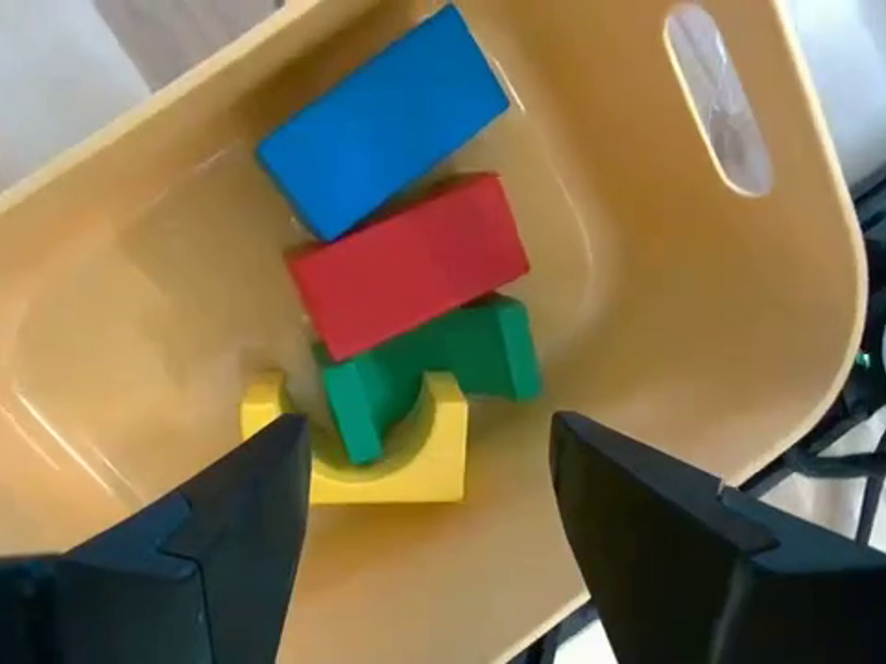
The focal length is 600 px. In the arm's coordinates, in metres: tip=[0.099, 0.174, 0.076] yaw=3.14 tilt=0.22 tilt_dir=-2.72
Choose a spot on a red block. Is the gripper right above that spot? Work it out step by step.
Red block: at (436, 255)
Going straight down, the gripper lands at: (377, 346)
Gap right in the image ≈ 0.017 m
Gap up in the image ≈ 0.024 m
Image right, in the arm's axes = (cos(yaw), sin(yaw)) = (cos(3.14), sin(3.14)) = (-1.000, 0.002)
Image up, in the arm's axes = (-sin(yaw), cos(yaw)) = (-0.002, -1.000)
Move = gap right × image right + gap up × image up = 0.017 × (-1.000, 0.002) + 0.024 × (-0.002, -1.000) = (-0.017, -0.024) m
Goal = tip + move = (0.099, 0.174) + (-0.017, -0.024) = (0.082, 0.150) m
Length of the move = √((-0.017)² + (-0.024)²) = 0.029 m
Lined up (within 0.02 m)? 0.029 ≥ 0.02, so no
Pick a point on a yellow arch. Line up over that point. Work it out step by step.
Yellow arch: at (416, 476)
Going straight down, the gripper lands at: (377, 346)
Gap right in the image ≈ 0.009 m
Gap up in the image ≈ -0.036 m
Image right, in the arm's axes = (cos(yaw), sin(yaw)) = (cos(3.14), sin(3.14)) = (-1.000, 0.002)
Image up, in the arm's axes = (-sin(yaw), cos(yaw)) = (-0.002, -1.000)
Move = gap right × image right + gap up × image up = 0.009 × (-1.000, 0.002) + (-0.036) × (-0.002, -1.000) = (-0.009, 0.036) m
Goal = tip + move = (0.099, 0.174) + (-0.009, 0.036) = (0.090, 0.210) m
Length of the move = √((-0.009)² + 0.036²) = 0.037 m
Lined up to begin with (within 0.02 m)? 0.037 ≥ 0.02, so no
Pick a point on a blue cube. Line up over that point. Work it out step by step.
Blue cube: at (419, 98)
Going straight down, the gripper lands at: (377, 346)
Gap right in the image ≈ 0.007 m
Gap up in the image ≈ 0.061 m
Image right, in the arm's axes = (cos(yaw), sin(yaw)) = (cos(3.14), sin(3.14)) = (-1.000, 0.002)
Image up, in the arm's axes = (-sin(yaw), cos(yaw)) = (-0.002, -1.000)
Move = gap right × image right + gap up × image up = 0.007 × (-1.000, 0.002) + 0.061 × (-0.002, -1.000) = (-0.007, -0.061) m
Goal = tip + move = (0.099, 0.174) + (-0.007, -0.061) = (0.092, 0.113) m
Length of the move = √((-0.007)² + (-0.061)²) = 0.061 m
Lined up to begin with (within 0.02 m)? 0.061 ≥ 0.02, so no
